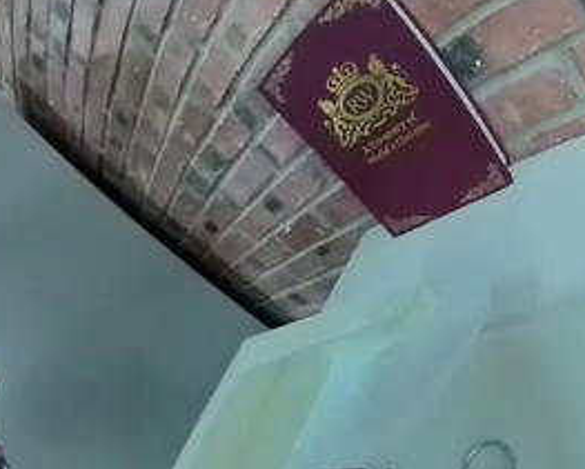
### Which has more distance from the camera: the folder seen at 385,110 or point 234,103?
point 234,103

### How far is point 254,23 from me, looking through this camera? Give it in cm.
approximately 34.8 cm

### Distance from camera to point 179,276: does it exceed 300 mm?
yes

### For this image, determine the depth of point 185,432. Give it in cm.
approximately 55.0 cm

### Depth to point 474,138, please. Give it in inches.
approximately 10.3 in

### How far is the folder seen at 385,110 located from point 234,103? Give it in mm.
approximately 221 mm

